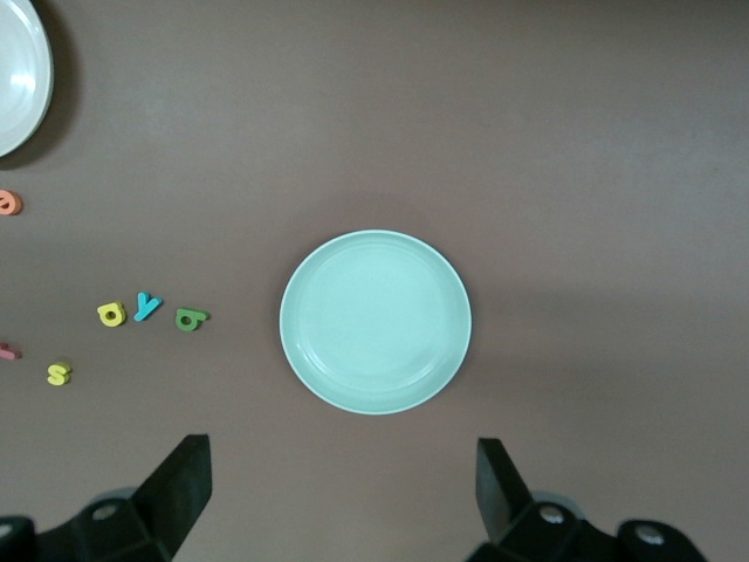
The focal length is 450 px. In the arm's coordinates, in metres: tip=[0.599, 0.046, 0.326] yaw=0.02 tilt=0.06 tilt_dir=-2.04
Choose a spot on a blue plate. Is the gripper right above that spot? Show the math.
Blue plate: at (376, 309)
Going straight down, the gripper lands at: (372, 288)
Error right in the image: about 0.004 m
Error up in the image: about -0.023 m
Image right, in the arm's axes = (cos(yaw), sin(yaw)) = (cos(0.02), sin(0.02)) = (1.000, 0.020)
Image up, in the arm's axes = (-sin(yaw), cos(yaw)) = (-0.020, 1.000)
Move = error right * image right + error up * image up = 0.004 * (1.000, 0.020) + (-0.023) * (-0.020, 1.000) = (0.004, -0.023) m
New position = tip + move = (0.599, 0.046) + (0.004, -0.023) = (0.603, 0.023) m
Length of the move = sqrt(0.004^2 + (-0.023)^2) = 0.023 m
Lined up (within 0.02 m)? 0.023 >= 0.02, so no
